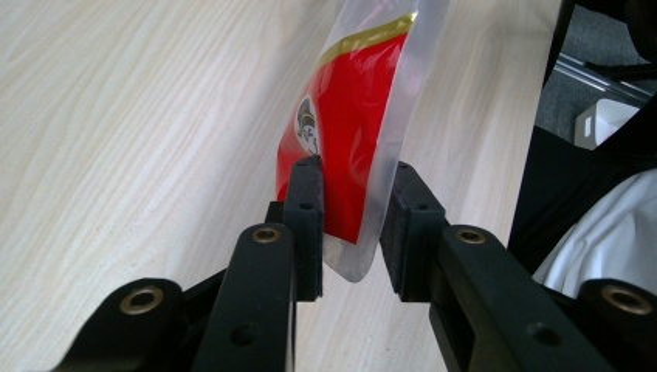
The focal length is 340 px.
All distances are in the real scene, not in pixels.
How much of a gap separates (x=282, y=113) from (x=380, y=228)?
0.696ft

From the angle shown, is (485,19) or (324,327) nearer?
(324,327)

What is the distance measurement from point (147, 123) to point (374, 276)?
0.21m

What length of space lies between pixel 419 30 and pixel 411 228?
48 millimetres

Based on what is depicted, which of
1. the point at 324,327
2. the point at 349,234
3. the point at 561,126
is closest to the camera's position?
the point at 349,234

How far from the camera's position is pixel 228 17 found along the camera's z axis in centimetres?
31.1

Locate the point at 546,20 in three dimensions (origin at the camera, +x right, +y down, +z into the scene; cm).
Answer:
(23.8, -18.1, 36.4)

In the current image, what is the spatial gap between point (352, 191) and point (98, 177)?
0.23 m

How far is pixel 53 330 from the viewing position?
21.3 centimetres

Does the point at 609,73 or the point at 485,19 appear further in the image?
the point at 609,73

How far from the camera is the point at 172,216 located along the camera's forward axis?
0.807ft

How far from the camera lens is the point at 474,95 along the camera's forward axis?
31.7cm

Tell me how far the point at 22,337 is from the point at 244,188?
165mm

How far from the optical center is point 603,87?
119.3 centimetres

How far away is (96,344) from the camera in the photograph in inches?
1.91

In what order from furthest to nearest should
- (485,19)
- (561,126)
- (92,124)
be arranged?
(561,126) → (485,19) → (92,124)

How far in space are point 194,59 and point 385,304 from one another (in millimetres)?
256

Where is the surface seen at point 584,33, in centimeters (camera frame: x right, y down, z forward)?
(96.7, -57.7, 125.8)

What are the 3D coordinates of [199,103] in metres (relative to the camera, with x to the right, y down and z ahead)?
(-0.107, -0.069, 0.278)

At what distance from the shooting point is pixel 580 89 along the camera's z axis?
1.18 meters

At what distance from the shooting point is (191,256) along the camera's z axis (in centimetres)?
23.9

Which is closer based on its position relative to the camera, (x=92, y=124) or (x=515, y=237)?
(x=92, y=124)

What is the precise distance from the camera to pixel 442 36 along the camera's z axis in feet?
1.10
